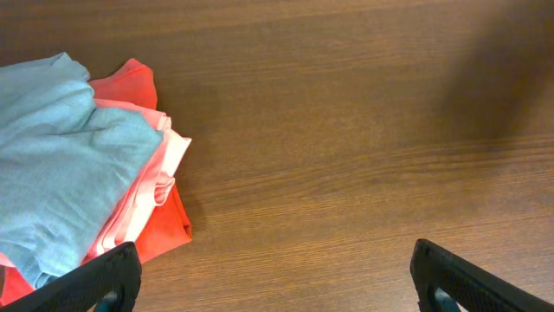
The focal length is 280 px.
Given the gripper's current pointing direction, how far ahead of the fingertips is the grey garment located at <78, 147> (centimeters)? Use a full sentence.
For the fingertips to be even with the grey garment located at <78, 147>, the arm must advance 14.5 cm.
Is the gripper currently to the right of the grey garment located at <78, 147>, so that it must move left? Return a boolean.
true
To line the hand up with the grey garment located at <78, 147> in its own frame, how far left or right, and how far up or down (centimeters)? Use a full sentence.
In the tool frame, pointing the fingers straight at the grey garment located at <78, 147> calls for a shift of 16.9 cm left and 2.5 cm down.
